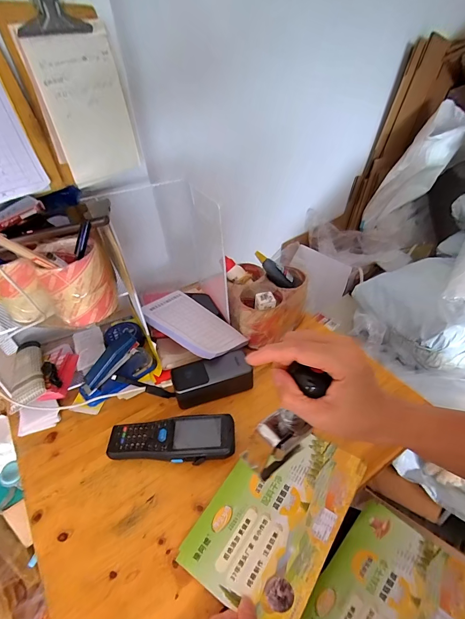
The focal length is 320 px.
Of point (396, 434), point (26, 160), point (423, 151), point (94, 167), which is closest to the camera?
point (396, 434)

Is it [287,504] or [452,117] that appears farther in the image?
[452,117]

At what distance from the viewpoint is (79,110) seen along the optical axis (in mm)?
514

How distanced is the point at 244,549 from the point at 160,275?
2.050 feet

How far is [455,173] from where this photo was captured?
4.599 feet

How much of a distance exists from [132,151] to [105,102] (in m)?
0.074

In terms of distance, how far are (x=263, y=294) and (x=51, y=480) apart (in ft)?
1.388

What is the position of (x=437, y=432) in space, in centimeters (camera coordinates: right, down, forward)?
(17.8, 11.0, 26.9)

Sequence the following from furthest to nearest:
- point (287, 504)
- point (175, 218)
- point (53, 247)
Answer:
point (175, 218), point (53, 247), point (287, 504)

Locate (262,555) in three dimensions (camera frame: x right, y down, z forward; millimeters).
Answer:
(34, 284, 335)

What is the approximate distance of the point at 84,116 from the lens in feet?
1.713

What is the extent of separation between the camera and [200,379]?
1.605 ft

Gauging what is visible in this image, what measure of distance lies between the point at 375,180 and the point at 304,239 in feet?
1.269

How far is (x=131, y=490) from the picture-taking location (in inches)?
15.99

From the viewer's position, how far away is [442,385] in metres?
0.687

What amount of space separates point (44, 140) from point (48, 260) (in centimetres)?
23.8

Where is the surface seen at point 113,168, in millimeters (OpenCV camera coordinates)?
(-201, -229, 569)

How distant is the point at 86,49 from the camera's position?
509 millimetres

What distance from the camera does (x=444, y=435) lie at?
27.0 centimetres

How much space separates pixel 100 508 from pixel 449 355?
760 millimetres

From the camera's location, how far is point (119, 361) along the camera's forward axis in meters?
0.530

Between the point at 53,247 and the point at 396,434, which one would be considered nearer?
the point at 396,434

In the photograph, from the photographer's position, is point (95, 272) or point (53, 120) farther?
point (53, 120)
